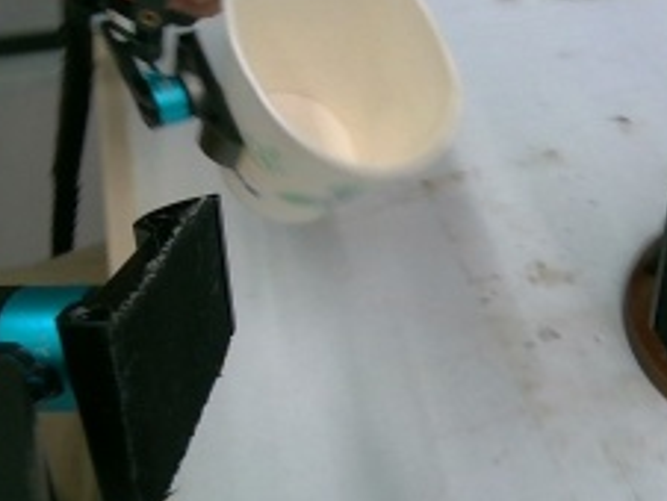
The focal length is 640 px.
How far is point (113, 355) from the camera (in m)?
0.07
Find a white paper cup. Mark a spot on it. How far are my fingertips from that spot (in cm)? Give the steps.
Where the fingertips would meet: pixel (442, 307), depth ≈ 11.2 cm
White paper cup: pixel (329, 57), depth ≈ 21.1 cm
Forward = object depth − fingertip depth = 21.1 − 11.2 = 9.9 cm
Right of the fingertips ≈ -2.9 cm
Down from the fingertips ≈ -7.7 cm
Total distance = √(forward² + right² + down²) = √(9.9² + (-2.9)² + (-7.7)²) = 12.9 cm
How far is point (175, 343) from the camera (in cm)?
8.8
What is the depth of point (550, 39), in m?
0.39
